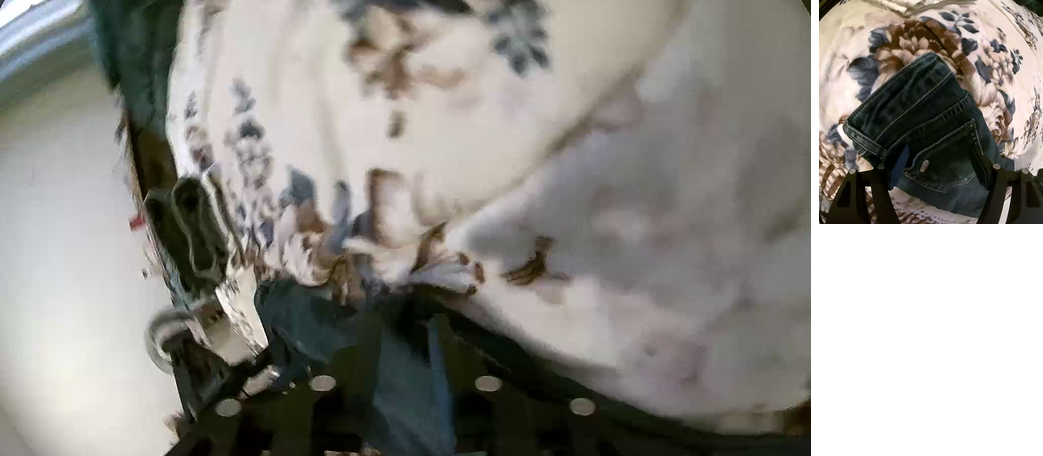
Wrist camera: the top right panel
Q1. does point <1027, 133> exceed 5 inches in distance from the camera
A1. Yes.

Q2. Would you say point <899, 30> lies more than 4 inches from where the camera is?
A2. Yes.

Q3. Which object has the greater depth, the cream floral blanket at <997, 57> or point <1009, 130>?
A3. Point <1009, 130>.

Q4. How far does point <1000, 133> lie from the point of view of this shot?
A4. 8.8 inches.

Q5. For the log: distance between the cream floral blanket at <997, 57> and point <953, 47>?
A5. 4.8 inches.

